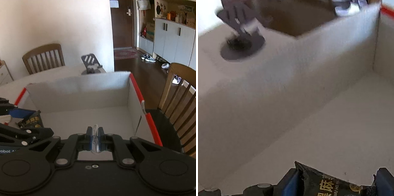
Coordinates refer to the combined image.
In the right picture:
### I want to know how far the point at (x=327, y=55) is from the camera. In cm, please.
about 25.8 centimeters

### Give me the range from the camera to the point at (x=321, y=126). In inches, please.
about 11.2 inches

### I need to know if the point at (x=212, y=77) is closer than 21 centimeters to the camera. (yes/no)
no

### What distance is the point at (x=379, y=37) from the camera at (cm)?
about 28.8 centimeters

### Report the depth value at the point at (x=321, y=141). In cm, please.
about 27.1 centimeters

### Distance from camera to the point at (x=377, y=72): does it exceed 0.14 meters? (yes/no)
yes

